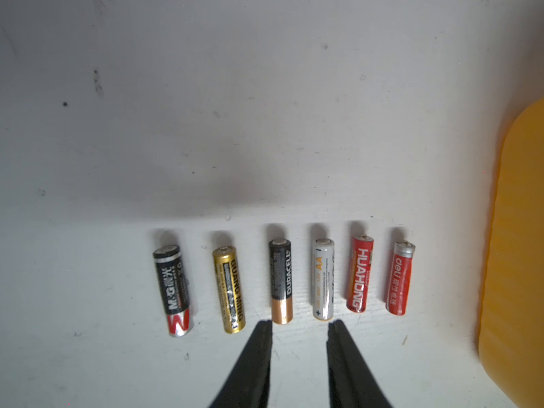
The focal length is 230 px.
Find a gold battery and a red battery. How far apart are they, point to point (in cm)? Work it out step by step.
Gold battery: pixel (224, 255), depth ≈ 12.9 cm
Red battery: pixel (362, 241), depth ≈ 14.6 cm
Gap across the image ≈ 8.2 cm
Depth gap = 14.6 − 12.9 = 1.7 cm
Distance = √(gap across the image² + depth gap²) = √(8.2² + 1.7²) = 8.4 cm
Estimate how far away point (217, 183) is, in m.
0.133
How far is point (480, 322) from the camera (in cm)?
18.7
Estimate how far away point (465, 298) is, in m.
0.185
